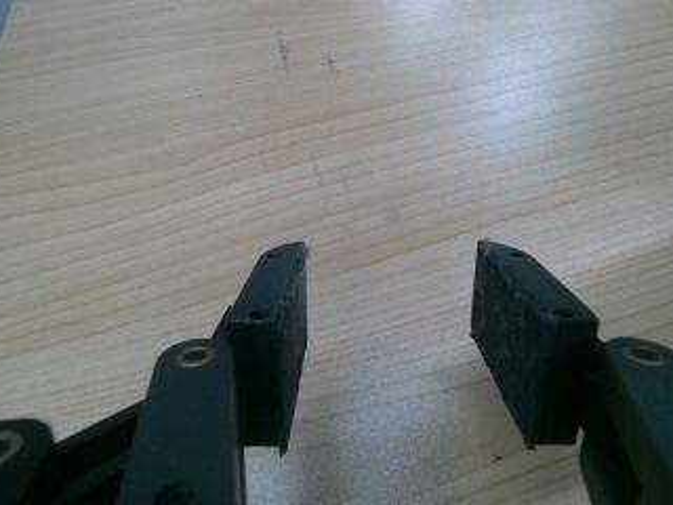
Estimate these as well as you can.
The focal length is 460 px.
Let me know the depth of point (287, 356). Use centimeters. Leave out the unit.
8.0
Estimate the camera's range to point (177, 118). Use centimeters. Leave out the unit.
20.6
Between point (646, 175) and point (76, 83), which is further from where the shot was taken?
point (76, 83)
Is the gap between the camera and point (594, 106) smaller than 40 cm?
Yes.
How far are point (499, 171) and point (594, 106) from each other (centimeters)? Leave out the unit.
5.9
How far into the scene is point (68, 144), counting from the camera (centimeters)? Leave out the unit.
20.2
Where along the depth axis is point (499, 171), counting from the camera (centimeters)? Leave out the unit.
17.0
